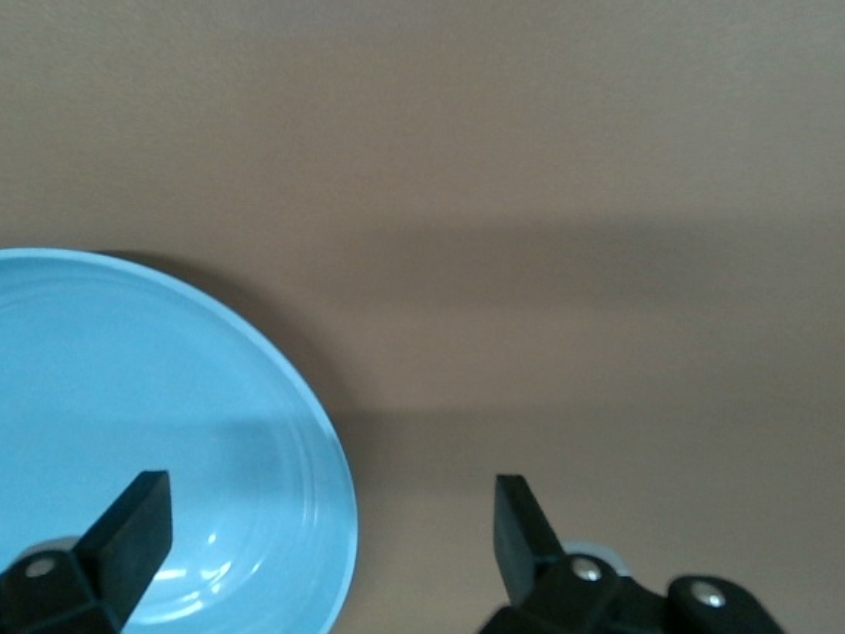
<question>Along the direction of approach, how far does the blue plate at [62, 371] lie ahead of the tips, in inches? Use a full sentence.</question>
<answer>Measured along the approach axis, the fingertips are short of the blue plate at [62, 371] by 2.0 in.</answer>
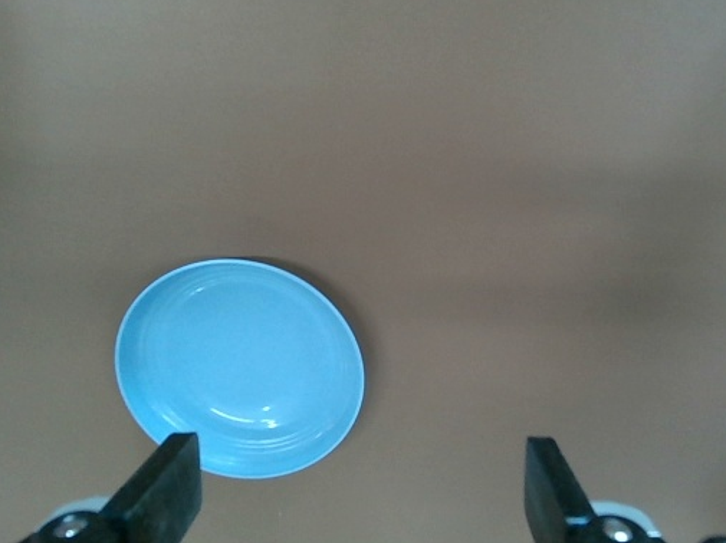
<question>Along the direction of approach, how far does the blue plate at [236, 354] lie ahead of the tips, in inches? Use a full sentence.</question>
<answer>Measured along the approach axis, the fingertips are short of the blue plate at [236, 354] by 11.5 in.</answer>
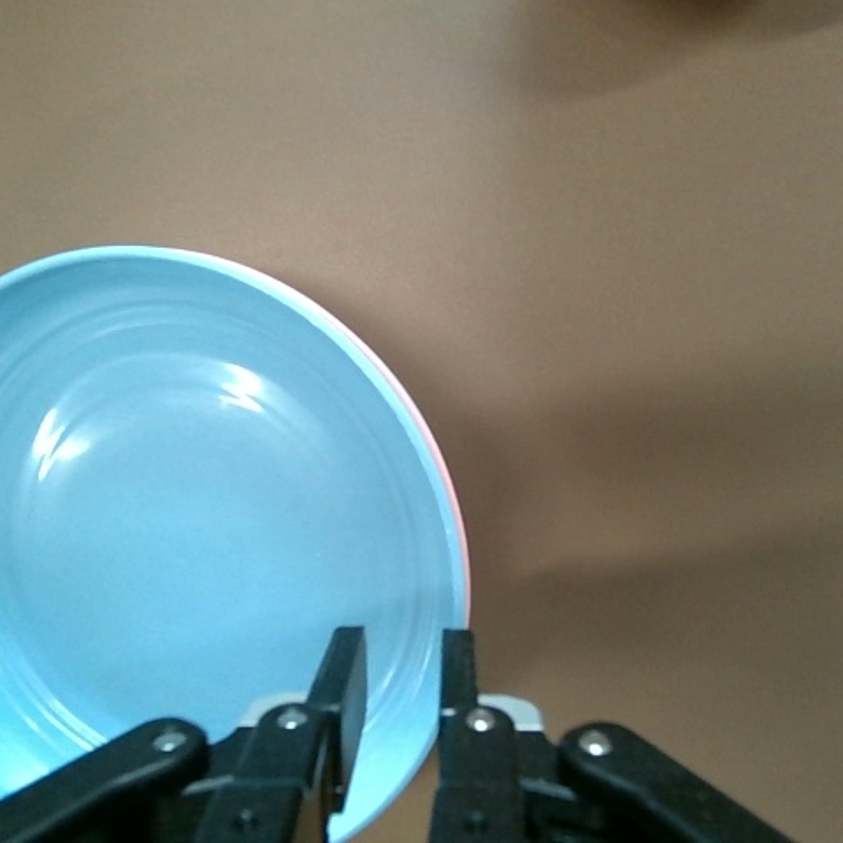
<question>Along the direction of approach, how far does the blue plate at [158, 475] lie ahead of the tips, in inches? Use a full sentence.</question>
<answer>Measured along the approach axis, the fingertips are short of the blue plate at [158, 475] by 3.0 in.</answer>
